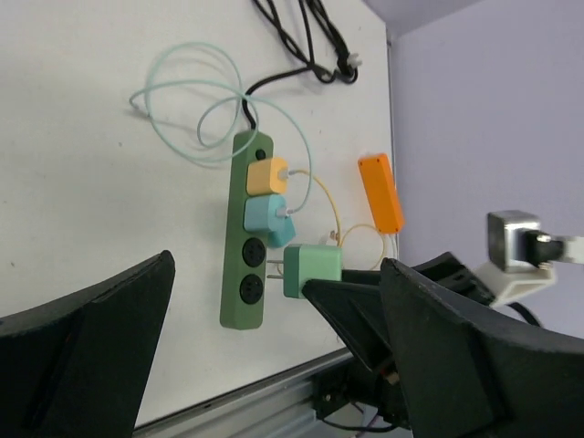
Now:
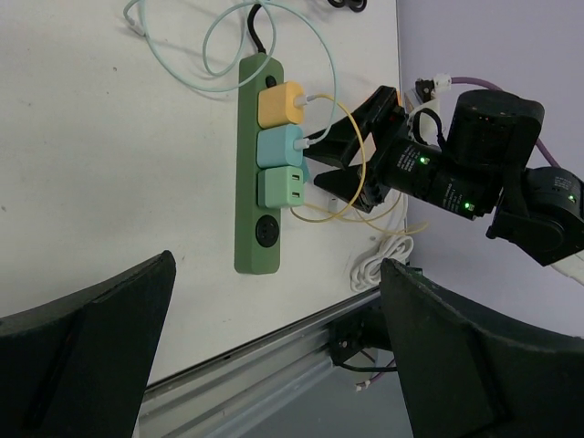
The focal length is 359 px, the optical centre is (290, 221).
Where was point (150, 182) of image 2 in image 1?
[144, 243]
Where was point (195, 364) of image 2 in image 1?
[175, 413]
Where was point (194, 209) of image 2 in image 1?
[184, 266]
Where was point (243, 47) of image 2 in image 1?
[236, 124]
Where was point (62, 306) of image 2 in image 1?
on the gripper
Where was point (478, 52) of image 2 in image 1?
[464, 119]
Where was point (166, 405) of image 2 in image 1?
out of view
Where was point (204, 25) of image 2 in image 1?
[203, 105]
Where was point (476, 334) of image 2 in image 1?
on the gripper
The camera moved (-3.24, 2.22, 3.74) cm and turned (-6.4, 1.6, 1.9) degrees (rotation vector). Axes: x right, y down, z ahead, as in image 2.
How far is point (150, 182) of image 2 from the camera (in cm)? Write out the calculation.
Same point in image 1: (144, 243)
Lens distortion: small
Corrected for the turn = (144, 243) rotated by (6.4, -1.6, -1.9) degrees = (133, 208)
Parallax in y = 208 - 182 = 26 px
Pixels from centre = 208 - 221 = -13 px
Depth = (focal length × move down - pixels from centre × move ahead) / parallax = (359 × 2.22 - (-13) × 3.74) / 26 = (796.98 - (-48.62)) / 26 = 845.6 / 26 = 32.5 cm
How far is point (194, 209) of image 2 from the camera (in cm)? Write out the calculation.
Same point in image 1: (184, 266)
Lens distortion: small
Corrected for the turn = (184, 266) rotated by (6.4, -1.6, -1.9) degrees = (175, 230)
Parallax in y = 230 - 209 = 21 px
Pixels from centre = 230 - 221 = 9 px
Depth = (focal length × move down - pixels from centre × move ahead) / parallax = (359 × 2.22 - 9 × 3.74) / 21 = (796.98 - 33.66) / 21 = 763.32 / 21 = 36.3 cm
